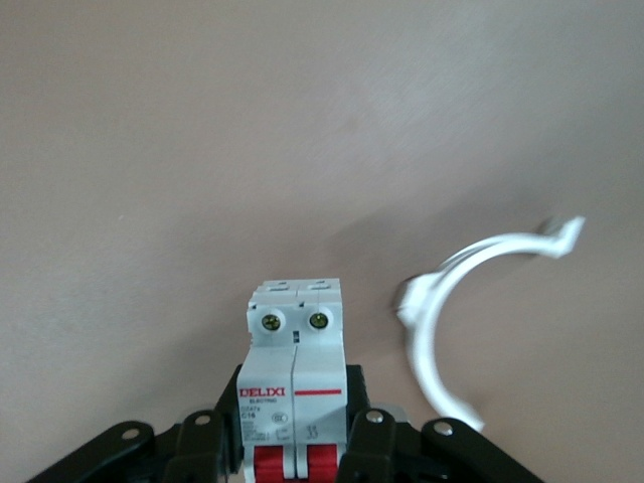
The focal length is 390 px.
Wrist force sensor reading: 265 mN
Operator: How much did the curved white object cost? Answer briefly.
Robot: Can't tell from the photo
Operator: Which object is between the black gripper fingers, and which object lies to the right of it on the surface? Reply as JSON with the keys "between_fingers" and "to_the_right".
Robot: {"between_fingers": "white circuit breaker with red switches", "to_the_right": "curved white object"}
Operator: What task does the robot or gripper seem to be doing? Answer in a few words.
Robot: Gripping or handling a circuit breaker
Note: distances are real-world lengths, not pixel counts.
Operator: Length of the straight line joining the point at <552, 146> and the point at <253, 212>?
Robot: Roughly 18.1 cm in a straight line.
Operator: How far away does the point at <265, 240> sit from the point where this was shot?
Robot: Approximately 23.2 cm.
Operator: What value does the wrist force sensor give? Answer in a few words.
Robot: 265 mN
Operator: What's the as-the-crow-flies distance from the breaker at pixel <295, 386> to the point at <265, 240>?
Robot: roughly 11.9 cm
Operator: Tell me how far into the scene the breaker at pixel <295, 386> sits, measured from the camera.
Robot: 12.6 cm from the camera.
